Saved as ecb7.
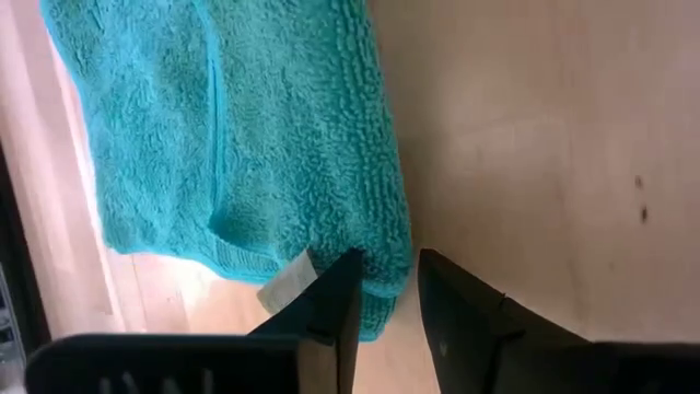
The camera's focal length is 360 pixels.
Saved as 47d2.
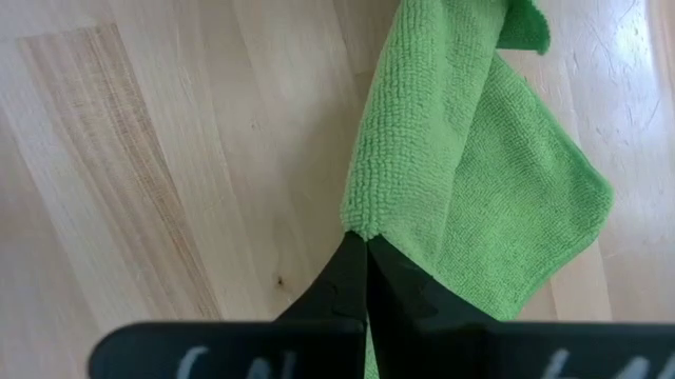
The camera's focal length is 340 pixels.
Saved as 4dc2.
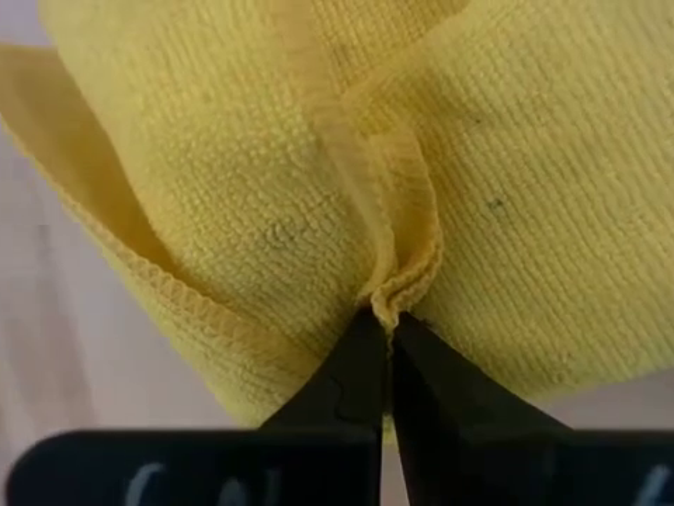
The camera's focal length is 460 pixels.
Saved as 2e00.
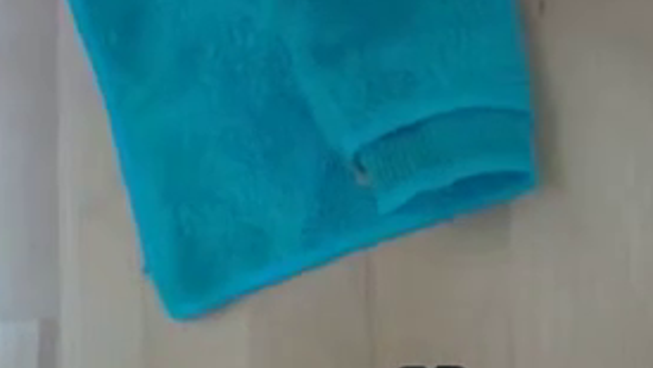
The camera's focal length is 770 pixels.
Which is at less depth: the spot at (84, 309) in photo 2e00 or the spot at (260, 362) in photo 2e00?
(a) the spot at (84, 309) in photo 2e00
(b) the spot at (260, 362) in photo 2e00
(b) the spot at (260, 362) in photo 2e00
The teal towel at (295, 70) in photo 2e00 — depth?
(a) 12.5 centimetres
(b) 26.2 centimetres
(b) 26.2 centimetres
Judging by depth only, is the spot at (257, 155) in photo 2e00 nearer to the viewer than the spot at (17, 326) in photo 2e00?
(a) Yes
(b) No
(a) Yes
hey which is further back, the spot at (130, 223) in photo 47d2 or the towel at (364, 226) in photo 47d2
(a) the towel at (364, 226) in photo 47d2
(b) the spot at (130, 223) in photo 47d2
(b) the spot at (130, 223) in photo 47d2
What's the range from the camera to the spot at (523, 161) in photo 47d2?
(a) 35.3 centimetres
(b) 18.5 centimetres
(b) 18.5 centimetres
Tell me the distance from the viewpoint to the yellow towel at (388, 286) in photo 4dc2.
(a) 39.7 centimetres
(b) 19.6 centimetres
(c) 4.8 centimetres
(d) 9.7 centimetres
(d) 9.7 centimetres
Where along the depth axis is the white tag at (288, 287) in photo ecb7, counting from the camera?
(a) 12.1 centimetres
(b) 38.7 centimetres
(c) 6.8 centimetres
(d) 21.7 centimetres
(a) 12.1 centimetres
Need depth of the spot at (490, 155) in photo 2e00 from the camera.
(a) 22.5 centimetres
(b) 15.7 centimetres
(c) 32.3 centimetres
(a) 22.5 centimetres
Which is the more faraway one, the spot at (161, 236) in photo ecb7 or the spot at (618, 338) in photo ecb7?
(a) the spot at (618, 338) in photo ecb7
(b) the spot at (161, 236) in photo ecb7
(b) the spot at (161, 236) in photo ecb7
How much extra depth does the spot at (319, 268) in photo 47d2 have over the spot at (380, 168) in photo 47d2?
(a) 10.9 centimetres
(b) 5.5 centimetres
(b) 5.5 centimetres
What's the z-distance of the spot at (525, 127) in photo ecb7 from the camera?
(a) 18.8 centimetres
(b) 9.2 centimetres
(b) 9.2 centimetres
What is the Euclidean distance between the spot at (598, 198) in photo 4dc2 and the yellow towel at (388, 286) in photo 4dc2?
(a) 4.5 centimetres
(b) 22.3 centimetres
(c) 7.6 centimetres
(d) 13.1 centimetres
(a) 4.5 centimetres
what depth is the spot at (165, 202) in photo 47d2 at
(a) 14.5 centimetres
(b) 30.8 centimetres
(a) 14.5 centimetres
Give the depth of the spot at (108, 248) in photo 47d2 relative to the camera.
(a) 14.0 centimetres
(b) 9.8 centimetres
(a) 14.0 centimetres
